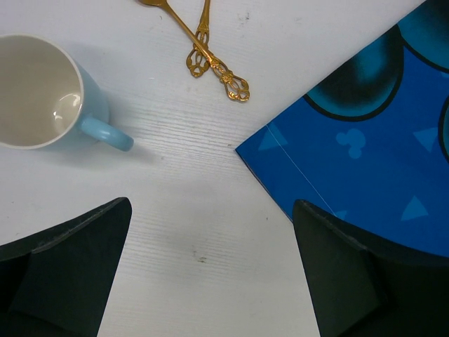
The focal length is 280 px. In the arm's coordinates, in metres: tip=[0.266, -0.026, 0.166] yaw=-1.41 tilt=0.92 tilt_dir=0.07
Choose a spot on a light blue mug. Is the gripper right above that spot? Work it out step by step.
Light blue mug: at (42, 92)
Spot straight below the gripper: (199, 192)
Offset right in the picture ≈ -0.148 m
Offset up in the picture ≈ 0.093 m
Picture right, in the arm's axes = (cos(yaw), sin(yaw)) = (cos(-1.41), sin(-1.41)) = (0.160, -0.987)
Picture up, in the arm's axes = (-sin(yaw), cos(yaw)) = (0.987, 0.160)
Move = offset right * picture right + offset up * picture up = -0.148 * (0.160, -0.987) + 0.093 * (0.987, 0.160) = (0.068, 0.161) m
Goal = tip + move = (0.266, -0.026) + (0.068, 0.161) = (0.334, 0.135) m
Distance to move = sqrt(0.068^2 + 0.161^2) = 0.175 m
Lined up (within 0.02 m)? 0.175 >= 0.02, so no
